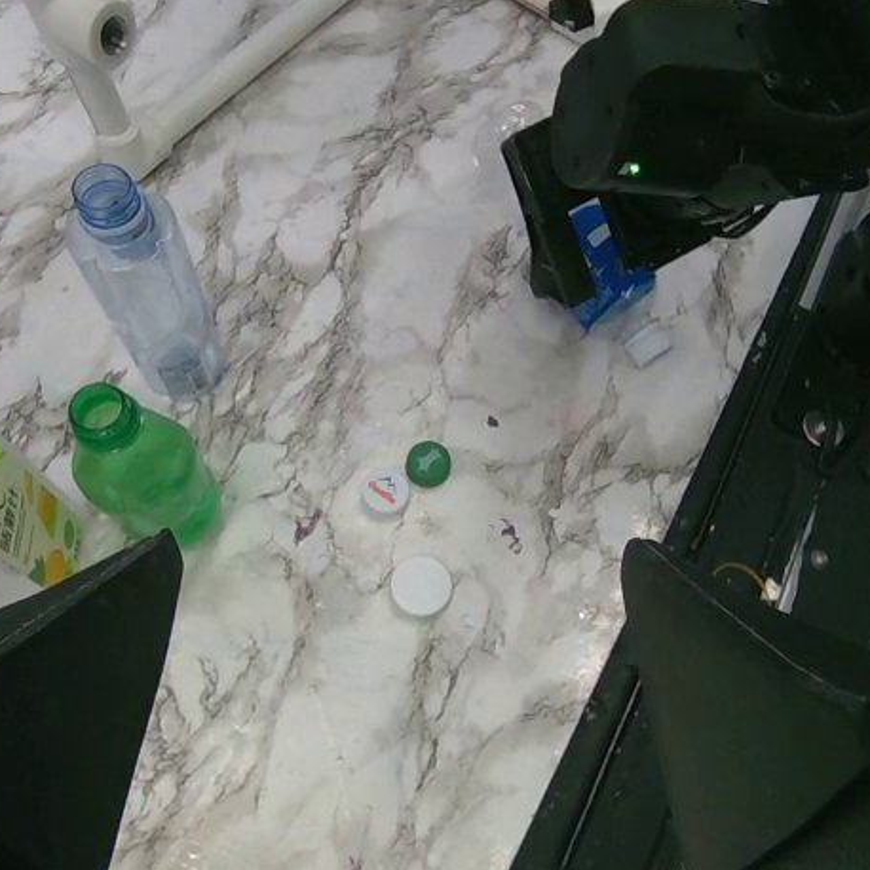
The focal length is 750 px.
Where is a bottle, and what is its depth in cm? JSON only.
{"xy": [126, 242], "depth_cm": 36.4}
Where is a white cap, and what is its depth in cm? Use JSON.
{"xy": [420, 586], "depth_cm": 46.7}
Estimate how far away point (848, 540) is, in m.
0.513
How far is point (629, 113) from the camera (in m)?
0.284
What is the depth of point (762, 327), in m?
0.574
